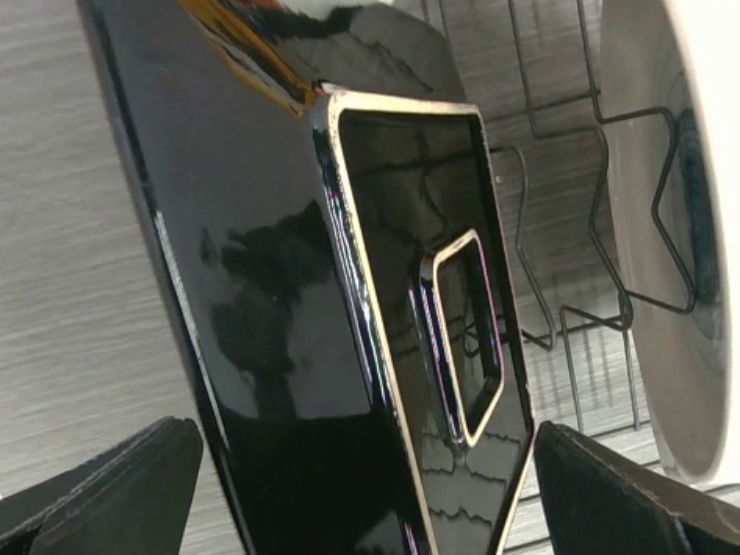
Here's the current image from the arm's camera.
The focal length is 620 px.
### How far into the scene is the glossy black square plate near (348, 322), counting from the camera? Use meters.
0.125 m.

### What's the left-right separation from the fingertips to the glossy black square plate near (348, 322)? Use meters.
Left by 0.003 m.

